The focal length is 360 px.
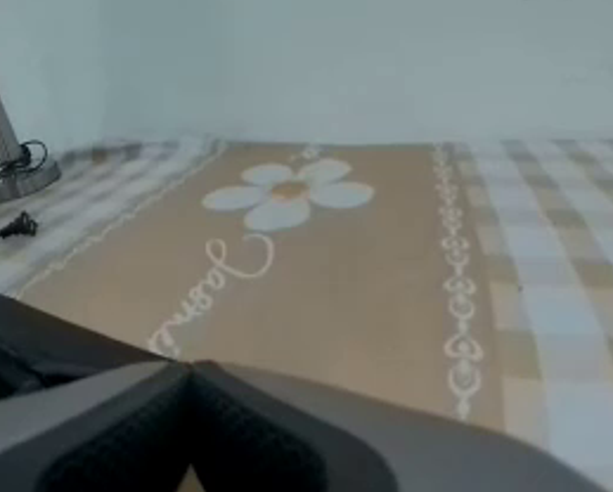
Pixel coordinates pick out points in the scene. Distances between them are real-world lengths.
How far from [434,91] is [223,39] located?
31.0 cm

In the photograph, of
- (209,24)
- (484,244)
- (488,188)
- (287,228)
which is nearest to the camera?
(484,244)

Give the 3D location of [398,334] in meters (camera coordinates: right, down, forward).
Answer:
(0.050, 0.047, 0.200)

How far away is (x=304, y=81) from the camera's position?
0.484 metres

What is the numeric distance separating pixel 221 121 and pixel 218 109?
2.0 cm

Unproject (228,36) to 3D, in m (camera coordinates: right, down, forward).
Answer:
(-0.102, -0.313, 0.467)

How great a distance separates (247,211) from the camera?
343 mm

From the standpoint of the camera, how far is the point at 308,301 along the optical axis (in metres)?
0.227

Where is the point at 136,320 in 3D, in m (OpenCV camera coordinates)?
(-0.107, 0.052, 0.212)

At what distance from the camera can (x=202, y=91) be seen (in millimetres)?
521

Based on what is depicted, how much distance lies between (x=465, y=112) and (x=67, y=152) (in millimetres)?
694

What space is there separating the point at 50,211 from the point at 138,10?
37.3 centimetres

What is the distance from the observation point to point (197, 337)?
201 millimetres

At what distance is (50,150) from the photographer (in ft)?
2.178

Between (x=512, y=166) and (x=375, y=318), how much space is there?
28.1 centimetres

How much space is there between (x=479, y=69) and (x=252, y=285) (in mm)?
405

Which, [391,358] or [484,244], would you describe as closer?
[391,358]

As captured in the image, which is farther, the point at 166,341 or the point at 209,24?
the point at 209,24

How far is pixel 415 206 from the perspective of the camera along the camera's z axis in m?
0.325

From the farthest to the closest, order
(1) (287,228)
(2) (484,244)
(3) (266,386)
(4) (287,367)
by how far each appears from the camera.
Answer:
(1) (287,228) → (2) (484,244) → (4) (287,367) → (3) (266,386)

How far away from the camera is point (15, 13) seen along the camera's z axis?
0.493 metres

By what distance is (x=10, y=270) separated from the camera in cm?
26.1
